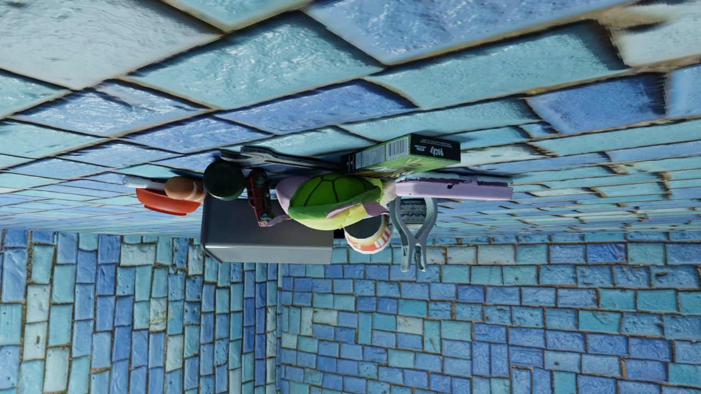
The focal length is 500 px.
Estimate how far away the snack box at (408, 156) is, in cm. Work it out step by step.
Opposite edges: (341, 170), (460, 144)
True size ≈ 15.7 cm
Apparent size = √((460 − 341)² + (170 − 144)²) = 122 px
Depth = focal length × true size / apparent size = 500 × 15.7 / 122 = 64.3 cm
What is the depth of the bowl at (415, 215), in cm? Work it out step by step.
Opposite edges: (400, 213), (437, 213)
True size ≈ 8.7 cm
Apparent size = 437 − 400 = 37 px
Depth = focal length × true size / apparent size = 500 × 8.7 / 37 = 117.6 cm
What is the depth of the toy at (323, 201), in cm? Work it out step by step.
Opposite edges: (275, 190), (393, 199)
True size ≈ 17.5 cm
Apparent size = √((393 − 275)² + (199 − 190)²) = 118 px
Depth = focal length × true size / apparent size = 500 × 17.5 / 118 = 74.2 cm
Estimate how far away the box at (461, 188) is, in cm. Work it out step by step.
Opposite edges: (395, 183), (512, 188)
True size ≈ 19.8 cm
Apparent size = √((512 − 395)² + (188 − 183)²) = 117 px
Depth = focal length × true size / apparent size = 500 × 19.8 / 117 = 84.6 cm
